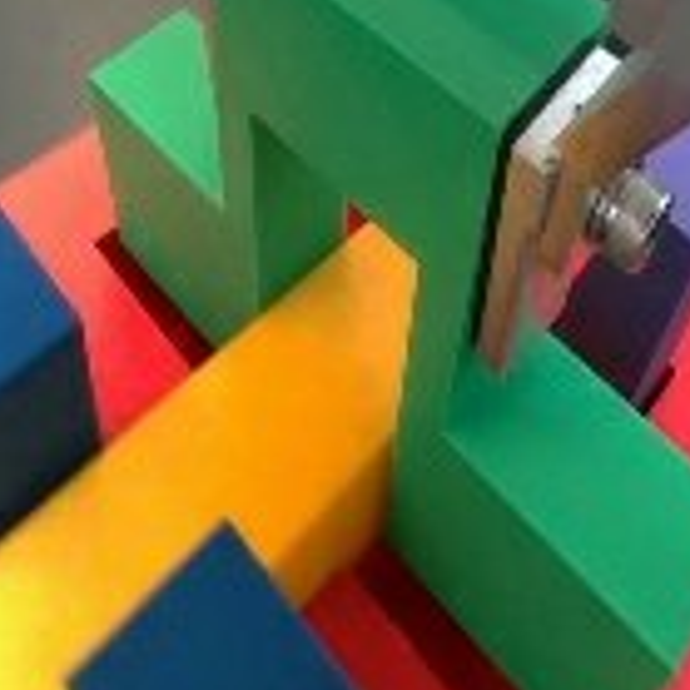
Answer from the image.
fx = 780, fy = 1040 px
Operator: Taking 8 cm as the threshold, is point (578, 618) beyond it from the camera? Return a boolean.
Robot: true
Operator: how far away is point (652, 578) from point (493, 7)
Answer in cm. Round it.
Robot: 8 cm
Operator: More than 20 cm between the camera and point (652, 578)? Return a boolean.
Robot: false
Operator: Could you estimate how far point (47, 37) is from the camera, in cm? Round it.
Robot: 35 cm
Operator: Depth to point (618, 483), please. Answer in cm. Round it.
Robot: 14 cm
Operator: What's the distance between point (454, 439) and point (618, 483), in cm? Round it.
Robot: 3 cm
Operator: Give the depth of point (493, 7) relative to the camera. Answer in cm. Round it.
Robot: 11 cm
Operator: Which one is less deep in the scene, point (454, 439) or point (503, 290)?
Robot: point (503, 290)
